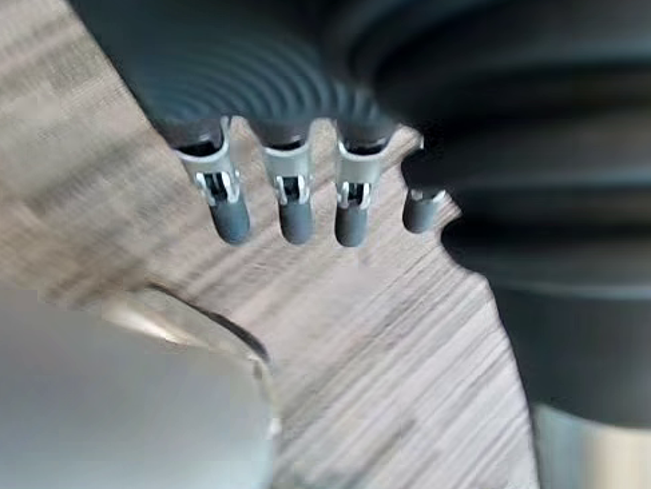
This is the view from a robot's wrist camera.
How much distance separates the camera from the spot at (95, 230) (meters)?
Looks like 0.462m.
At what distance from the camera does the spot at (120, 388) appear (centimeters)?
Estimated at 13.4cm.
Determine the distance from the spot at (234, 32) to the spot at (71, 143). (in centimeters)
~47.8cm
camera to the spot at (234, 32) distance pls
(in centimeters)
It's about 7.1cm away.
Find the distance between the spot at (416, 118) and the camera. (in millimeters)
Looks like 65mm.
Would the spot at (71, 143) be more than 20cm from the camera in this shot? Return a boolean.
True
